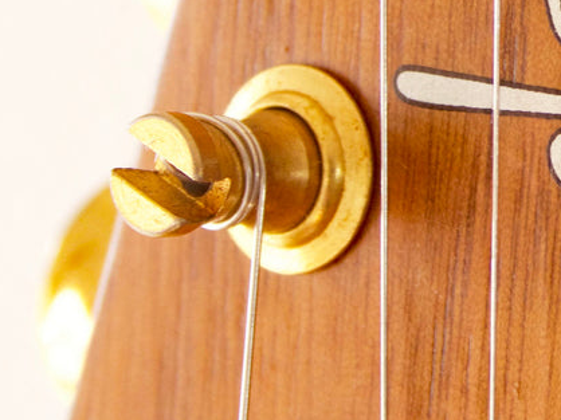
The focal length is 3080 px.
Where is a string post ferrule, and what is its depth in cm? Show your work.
Pixel: (258, 168)
Edges: (114, 188), (373, 156)
Span in the image = √((373 - 114)² + (188 - 156)²) = 261 px
Real span ≈ 1.5 cm
Distance = focal length × real span / span in the image = 3080 × 1.5 / 261 = 17.7 cm
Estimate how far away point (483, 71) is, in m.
0.170
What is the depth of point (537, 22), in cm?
16.8
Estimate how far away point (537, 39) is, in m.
0.168
